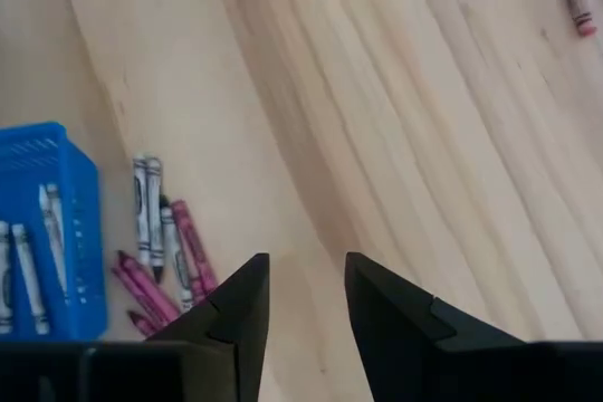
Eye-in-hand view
For alignment with the pink-red crayon at (181, 211), the direction of travel is left.
The gripper, to aim squarely at the magenta crayon at (163, 303), must move in the image down.
Depth-wise, along the approach, the magenta crayon at (163, 303) lies in front of the fingers by 12 centimeters.
In the left-right direction, the magenta crayon at (163, 303) is displaced from the claw by 9 centimeters left.
The picture puts the pink-red crayon at (181, 211) at a depth of 27 centimeters.
